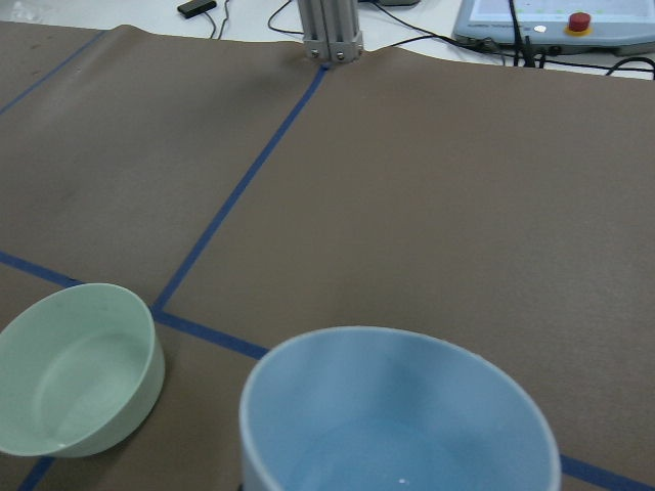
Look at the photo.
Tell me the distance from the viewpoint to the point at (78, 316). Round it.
Approx. 35 centimetres.

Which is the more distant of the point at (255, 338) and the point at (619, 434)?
The point at (255, 338).

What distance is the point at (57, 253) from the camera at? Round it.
Approx. 43 centimetres.

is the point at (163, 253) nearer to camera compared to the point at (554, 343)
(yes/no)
No.

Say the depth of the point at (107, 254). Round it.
Approx. 42 centimetres.

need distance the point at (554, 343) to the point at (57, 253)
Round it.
Approx. 42 centimetres.

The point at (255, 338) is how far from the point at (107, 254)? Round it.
Approx. 17 centimetres.

